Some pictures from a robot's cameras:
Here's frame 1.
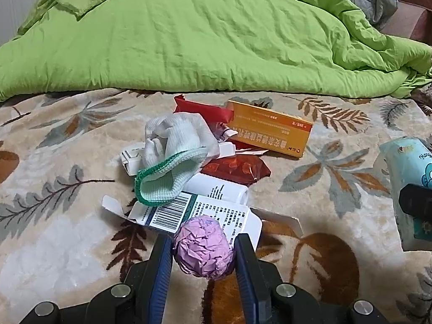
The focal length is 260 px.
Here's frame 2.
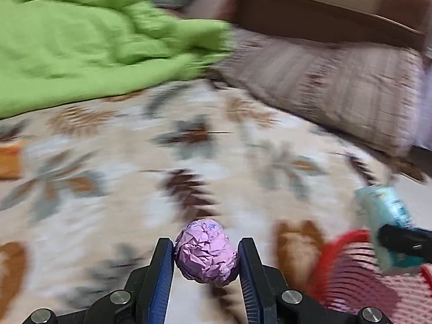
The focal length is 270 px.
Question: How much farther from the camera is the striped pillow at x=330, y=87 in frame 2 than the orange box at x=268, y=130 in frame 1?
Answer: 303 mm

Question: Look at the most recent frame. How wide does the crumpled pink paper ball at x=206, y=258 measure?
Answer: roughly 25 mm

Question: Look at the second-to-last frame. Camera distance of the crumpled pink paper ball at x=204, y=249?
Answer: roughly 108 mm

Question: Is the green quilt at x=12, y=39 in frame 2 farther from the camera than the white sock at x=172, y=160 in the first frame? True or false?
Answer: true

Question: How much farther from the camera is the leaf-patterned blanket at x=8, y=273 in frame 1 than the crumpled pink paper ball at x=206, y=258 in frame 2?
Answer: 50 mm

